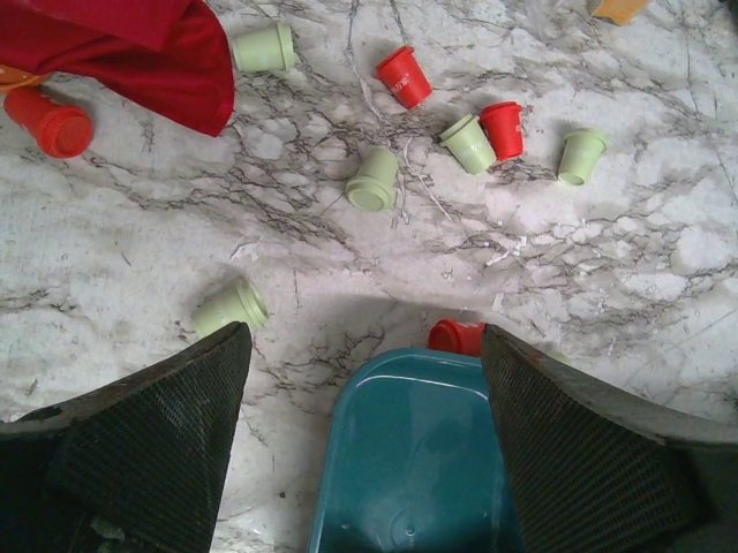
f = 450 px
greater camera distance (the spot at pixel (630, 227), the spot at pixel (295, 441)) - The spot at pixel (630, 227)
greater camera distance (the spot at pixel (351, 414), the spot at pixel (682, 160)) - The spot at pixel (682, 160)
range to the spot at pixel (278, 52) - 32.8 cm
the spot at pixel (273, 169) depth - 34.0 cm
